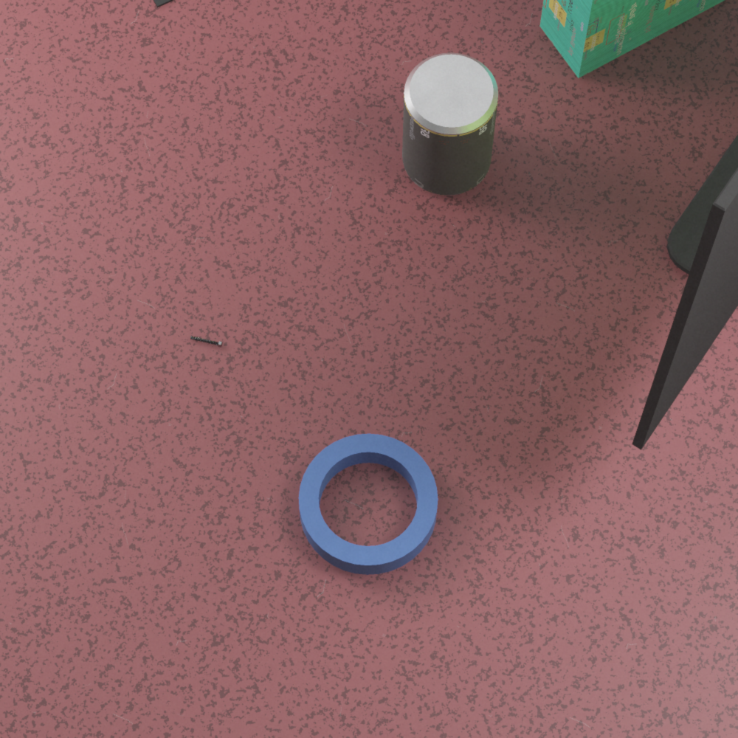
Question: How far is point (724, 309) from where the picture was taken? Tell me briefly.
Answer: The estimated depth of point (724, 309) from the camera is 1.43 meters.

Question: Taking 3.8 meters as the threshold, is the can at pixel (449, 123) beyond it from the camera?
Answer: no

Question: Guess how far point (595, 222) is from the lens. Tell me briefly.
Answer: Point (595, 222) lies at roughly 1.66 meters from the camera.

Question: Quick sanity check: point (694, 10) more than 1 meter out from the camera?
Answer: yes

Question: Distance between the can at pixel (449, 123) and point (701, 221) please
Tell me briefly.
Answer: The distance from the can at pixel (449, 123) to point (701, 221) is 0.23 meters.

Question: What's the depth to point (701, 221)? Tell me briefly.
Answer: In camera coordinates, point (701, 221) has a depth of 1.65 meters.

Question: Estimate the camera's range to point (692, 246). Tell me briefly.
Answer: Along the camera's viewing axis, point (692, 246) is 1.64 meters out.

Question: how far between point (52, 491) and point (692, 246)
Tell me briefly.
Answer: The estimated distance from point (692, 246) to point (52, 491) is 0.55 meters.

